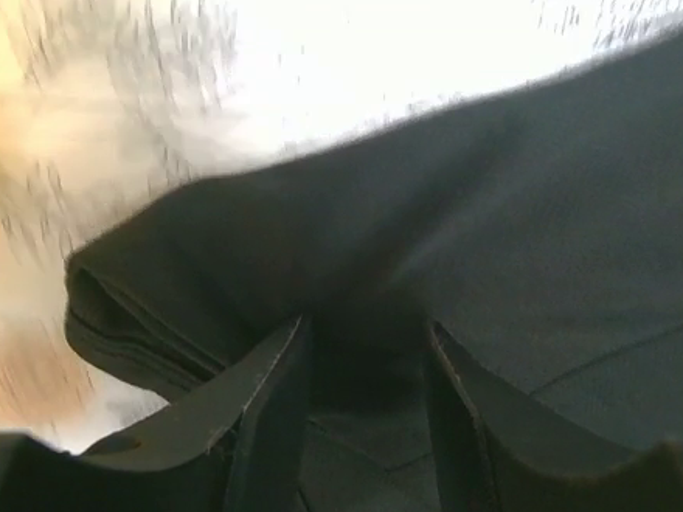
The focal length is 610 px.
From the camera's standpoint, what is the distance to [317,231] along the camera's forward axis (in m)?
0.13

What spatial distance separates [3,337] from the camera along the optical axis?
5.71 inches

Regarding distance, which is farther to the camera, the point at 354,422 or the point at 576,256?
the point at 354,422

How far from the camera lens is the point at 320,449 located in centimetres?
16.2

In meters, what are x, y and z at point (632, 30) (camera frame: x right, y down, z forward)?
(0.064, -0.050, 0.130)

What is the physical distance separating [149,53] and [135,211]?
3.4cm

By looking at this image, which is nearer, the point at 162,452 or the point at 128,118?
the point at 162,452

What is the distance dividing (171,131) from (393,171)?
0.157 feet

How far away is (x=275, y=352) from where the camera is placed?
0.382 feet

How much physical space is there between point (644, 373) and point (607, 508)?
0.430ft

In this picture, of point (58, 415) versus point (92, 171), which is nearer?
point (92, 171)

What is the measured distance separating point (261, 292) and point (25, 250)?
53 millimetres

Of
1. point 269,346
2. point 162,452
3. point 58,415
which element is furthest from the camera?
point 58,415

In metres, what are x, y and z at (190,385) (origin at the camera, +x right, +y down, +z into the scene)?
(-0.036, 0.031, 0.146)

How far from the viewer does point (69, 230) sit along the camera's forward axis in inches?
5.38

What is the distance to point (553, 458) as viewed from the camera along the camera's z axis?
6.7 centimetres

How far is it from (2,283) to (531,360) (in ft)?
0.42

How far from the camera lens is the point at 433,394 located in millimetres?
112

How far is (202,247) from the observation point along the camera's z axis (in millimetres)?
138

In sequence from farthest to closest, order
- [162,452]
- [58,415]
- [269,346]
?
[58,415] > [269,346] > [162,452]

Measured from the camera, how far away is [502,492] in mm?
55

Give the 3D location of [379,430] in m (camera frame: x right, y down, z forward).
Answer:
(0.010, 0.046, 0.160)

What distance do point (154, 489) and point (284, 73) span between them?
10.0 centimetres
